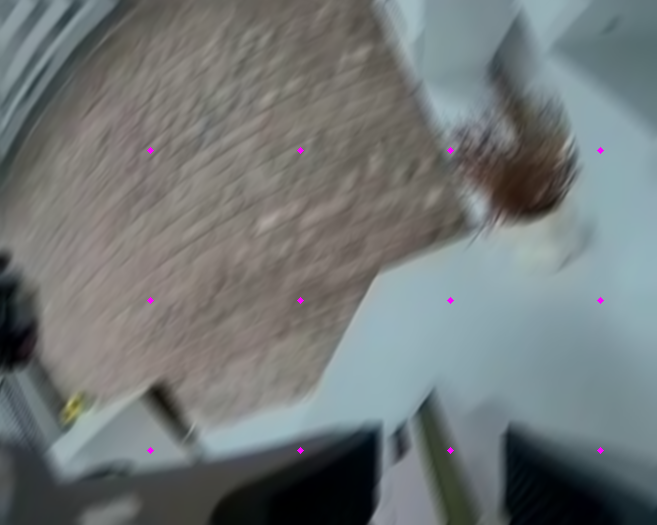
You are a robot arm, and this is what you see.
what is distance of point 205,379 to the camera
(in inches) Around 57.3 inches.
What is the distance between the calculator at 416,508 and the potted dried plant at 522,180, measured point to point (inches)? approx 14.5 inches
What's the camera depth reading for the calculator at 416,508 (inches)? 4.9 inches from the camera.
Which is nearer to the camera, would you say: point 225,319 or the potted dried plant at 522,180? The potted dried plant at 522,180 is closer to the camera.
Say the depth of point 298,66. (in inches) 41.4 inches from the camera.
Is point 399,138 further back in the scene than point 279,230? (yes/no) No
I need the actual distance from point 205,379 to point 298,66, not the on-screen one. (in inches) 56.0 inches or so.
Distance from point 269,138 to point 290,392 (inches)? roughly 42.2 inches
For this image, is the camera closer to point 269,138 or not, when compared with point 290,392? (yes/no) Yes
